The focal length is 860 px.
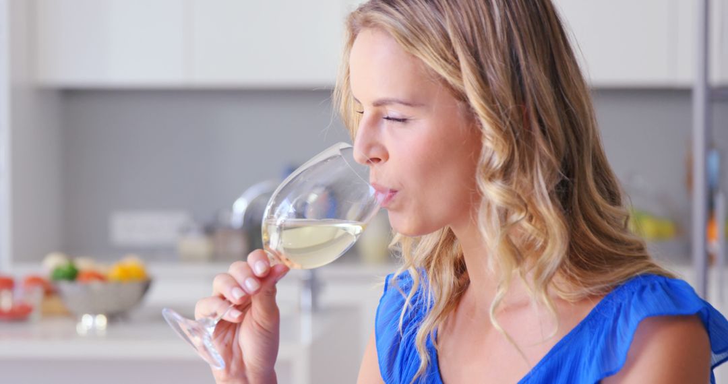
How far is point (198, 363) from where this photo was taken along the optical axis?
2146 millimetres

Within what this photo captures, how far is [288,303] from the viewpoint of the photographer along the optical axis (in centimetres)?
269

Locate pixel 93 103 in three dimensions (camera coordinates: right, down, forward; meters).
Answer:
(-1.40, -0.46, 4.43)

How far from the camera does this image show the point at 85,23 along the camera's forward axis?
400cm

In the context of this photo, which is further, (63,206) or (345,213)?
(63,206)

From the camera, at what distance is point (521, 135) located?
108cm

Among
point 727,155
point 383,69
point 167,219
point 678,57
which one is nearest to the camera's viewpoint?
point 383,69

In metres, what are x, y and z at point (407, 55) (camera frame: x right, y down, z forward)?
(0.05, -0.17, 1.05)

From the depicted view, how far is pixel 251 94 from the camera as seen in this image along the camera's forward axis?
4.38m

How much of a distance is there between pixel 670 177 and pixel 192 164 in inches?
94.0

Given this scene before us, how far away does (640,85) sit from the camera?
383 centimetres

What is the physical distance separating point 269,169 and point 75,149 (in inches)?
40.1

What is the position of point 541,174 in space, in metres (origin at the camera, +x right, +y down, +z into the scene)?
(0.22, -0.02, 1.08)

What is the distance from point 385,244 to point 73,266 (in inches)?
69.5

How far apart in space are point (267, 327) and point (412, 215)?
1.01ft

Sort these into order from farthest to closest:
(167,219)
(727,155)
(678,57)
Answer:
(167,219) → (678,57) → (727,155)

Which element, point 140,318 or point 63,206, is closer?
point 140,318

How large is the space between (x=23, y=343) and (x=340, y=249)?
1314 millimetres

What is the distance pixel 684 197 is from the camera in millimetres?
4145

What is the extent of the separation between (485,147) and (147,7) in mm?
3228

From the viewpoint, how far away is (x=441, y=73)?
104 centimetres

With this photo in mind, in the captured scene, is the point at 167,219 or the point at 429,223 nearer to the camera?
the point at 429,223

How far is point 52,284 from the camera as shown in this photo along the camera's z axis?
246 cm
